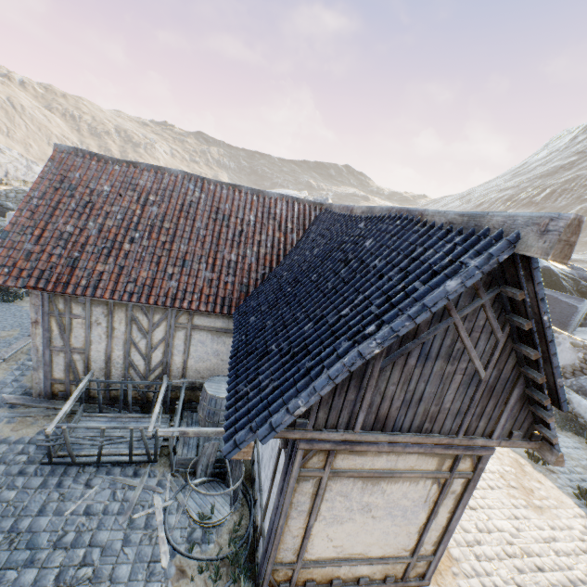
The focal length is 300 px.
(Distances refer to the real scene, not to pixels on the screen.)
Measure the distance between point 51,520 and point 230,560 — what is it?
3064 mm

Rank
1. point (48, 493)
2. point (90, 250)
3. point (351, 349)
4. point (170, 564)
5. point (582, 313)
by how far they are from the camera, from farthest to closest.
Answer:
point (582, 313) > point (90, 250) > point (48, 493) > point (170, 564) > point (351, 349)

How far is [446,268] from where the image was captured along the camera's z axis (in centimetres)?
326

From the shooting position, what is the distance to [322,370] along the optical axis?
3.29 meters

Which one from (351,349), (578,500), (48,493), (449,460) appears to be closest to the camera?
(351,349)

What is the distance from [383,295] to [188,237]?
5989 mm

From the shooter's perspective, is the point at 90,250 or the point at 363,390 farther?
the point at 90,250

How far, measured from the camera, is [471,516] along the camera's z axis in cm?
669

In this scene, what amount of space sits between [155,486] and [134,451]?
3.02 feet

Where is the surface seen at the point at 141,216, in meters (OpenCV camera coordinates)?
(-4.02, -2.04, 7.84)

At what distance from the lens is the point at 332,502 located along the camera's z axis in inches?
167

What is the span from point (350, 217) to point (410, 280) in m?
3.96

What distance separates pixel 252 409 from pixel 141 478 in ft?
13.5

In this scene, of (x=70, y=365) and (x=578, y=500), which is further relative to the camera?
(x=578, y=500)

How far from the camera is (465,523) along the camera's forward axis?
650 centimetres

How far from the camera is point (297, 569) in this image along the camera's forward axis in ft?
14.8

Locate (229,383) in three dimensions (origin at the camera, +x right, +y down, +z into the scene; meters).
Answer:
(-0.98, 1.38, 4.54)

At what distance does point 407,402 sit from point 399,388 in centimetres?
29

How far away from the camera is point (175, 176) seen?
876 centimetres

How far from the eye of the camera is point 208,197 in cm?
869

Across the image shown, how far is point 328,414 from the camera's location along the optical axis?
3767 mm

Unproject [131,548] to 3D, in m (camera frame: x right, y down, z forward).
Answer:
(-2.63, 4.14, 4.82)

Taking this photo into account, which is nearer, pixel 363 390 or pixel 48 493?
pixel 363 390
